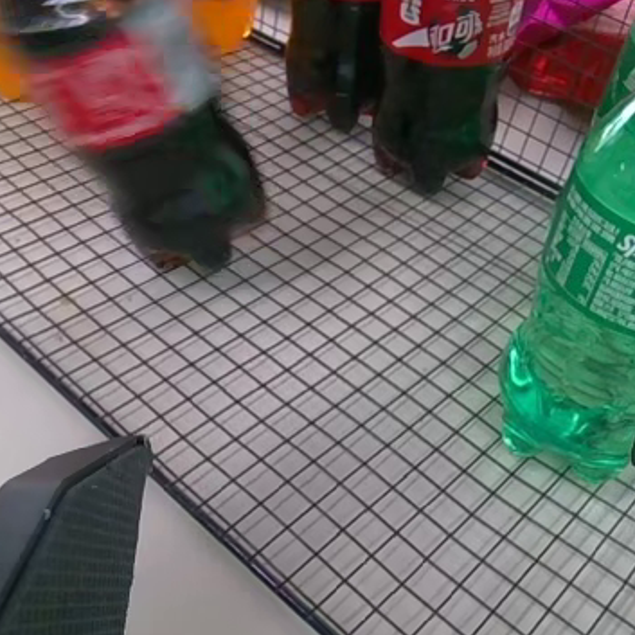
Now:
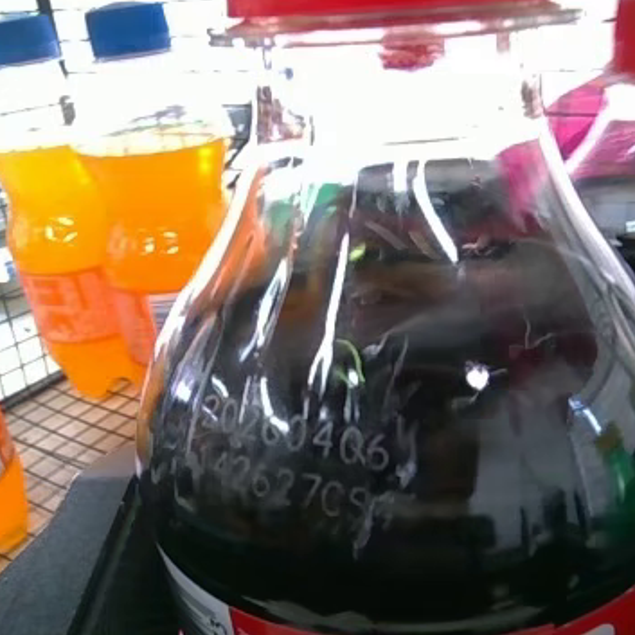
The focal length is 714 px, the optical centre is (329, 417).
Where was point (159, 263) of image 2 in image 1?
out of view
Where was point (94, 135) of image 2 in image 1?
out of view
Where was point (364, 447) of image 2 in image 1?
out of view
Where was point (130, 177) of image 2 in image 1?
out of view
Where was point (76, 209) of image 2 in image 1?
out of view
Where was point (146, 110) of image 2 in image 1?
out of view
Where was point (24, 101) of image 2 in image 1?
out of view
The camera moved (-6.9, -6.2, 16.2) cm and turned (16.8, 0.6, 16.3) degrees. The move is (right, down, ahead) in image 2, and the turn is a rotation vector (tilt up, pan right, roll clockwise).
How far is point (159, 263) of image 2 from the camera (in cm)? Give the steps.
Match in image 1: out of view, so can't triangulate
Depth by eye: about 27.4 cm
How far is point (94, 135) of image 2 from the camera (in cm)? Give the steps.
Match in image 1: out of view, so can't triangulate
Depth by eye: about 26.1 cm
